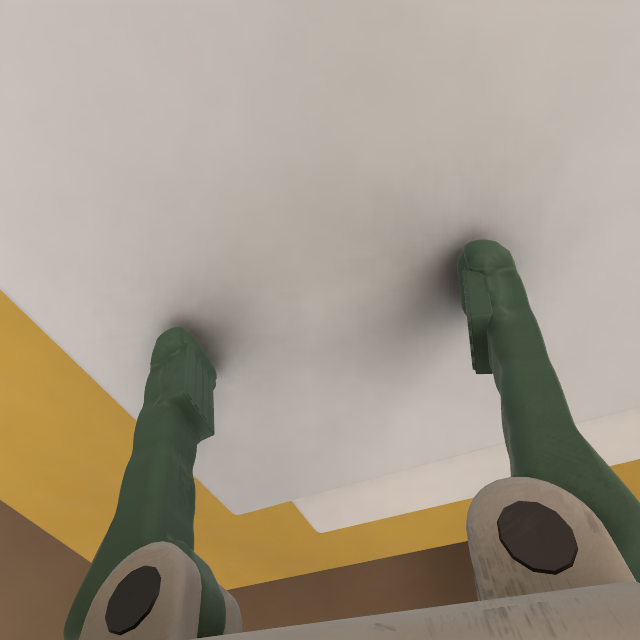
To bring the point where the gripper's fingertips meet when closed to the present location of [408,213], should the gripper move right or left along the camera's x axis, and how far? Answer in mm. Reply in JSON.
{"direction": "right", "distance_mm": 28}

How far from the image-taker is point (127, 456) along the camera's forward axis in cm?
29.7

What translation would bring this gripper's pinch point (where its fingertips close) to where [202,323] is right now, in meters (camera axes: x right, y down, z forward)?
(-0.049, 0.003, 0.004)

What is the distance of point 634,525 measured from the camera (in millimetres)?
47

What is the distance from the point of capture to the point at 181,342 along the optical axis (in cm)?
12.8

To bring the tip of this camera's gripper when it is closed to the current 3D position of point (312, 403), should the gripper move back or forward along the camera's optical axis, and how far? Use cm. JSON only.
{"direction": "forward", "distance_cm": 2.8}

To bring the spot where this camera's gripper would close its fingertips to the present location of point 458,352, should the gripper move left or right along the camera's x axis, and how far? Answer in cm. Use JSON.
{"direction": "right", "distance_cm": 5.8}

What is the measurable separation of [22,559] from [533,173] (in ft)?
3.80

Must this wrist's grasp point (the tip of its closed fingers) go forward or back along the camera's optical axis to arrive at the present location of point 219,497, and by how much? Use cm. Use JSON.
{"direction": "forward", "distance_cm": 6.7}

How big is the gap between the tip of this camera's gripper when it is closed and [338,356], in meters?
0.02

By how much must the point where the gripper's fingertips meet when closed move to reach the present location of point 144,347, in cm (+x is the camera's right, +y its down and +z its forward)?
(-7.6, 1.3, 1.0)

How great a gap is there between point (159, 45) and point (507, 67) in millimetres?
96

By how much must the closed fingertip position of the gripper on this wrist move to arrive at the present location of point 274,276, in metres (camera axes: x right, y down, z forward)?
(-0.019, -0.015, -0.006)

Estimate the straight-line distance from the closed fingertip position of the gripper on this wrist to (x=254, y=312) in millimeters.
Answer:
28

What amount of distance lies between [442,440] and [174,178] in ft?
0.55

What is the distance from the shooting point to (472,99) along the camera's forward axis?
101 millimetres

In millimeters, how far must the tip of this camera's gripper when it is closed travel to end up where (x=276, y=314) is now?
19

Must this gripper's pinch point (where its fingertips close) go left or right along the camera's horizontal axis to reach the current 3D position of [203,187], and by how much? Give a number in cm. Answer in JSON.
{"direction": "left", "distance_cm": 4.0}

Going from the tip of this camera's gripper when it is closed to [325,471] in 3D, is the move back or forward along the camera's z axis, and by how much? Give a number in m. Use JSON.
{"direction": "forward", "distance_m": 0.055}

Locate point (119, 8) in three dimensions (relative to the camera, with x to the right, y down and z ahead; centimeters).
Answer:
(-5.2, -8.1, 8.9)
